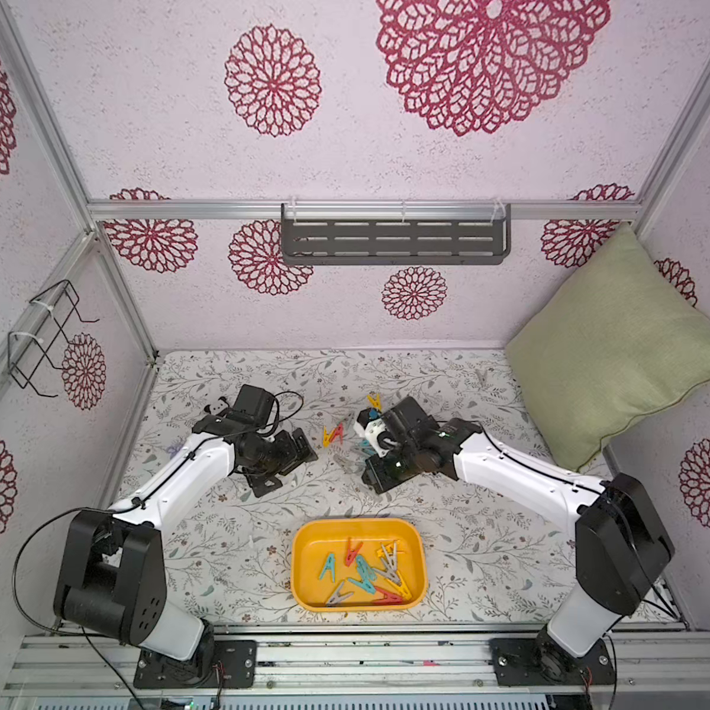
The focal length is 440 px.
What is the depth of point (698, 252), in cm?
83.1
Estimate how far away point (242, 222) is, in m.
0.996
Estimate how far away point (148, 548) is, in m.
0.432
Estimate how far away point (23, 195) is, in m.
0.786
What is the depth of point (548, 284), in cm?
112.6
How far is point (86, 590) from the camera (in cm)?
45.0
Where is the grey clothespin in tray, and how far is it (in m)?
(334, 599), 0.816 m
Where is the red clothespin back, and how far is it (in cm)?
(353, 551), 87.3 cm
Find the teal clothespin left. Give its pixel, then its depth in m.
(330, 563), 0.854 m
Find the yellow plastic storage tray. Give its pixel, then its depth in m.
(338, 565), 0.861 m
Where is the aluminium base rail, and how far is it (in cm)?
(703, 662), 77.5 cm
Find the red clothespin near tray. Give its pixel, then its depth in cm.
(387, 598), 81.8 cm
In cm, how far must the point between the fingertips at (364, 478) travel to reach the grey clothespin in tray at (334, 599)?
22.7
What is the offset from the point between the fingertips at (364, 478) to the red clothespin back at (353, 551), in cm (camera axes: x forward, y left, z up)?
1.0, 2.2, -14.8
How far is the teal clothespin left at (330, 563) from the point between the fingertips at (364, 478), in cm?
17.7
